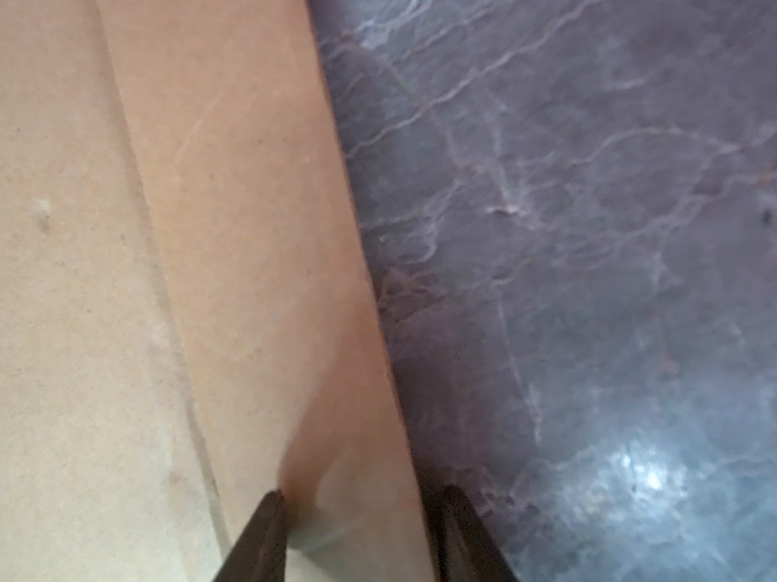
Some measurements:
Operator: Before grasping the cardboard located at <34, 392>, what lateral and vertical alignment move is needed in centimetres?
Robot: left 7.7 centimeters, up 1.3 centimeters
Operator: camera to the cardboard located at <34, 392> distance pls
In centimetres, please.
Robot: about 10.6 centimeters
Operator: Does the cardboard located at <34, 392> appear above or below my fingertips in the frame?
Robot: above
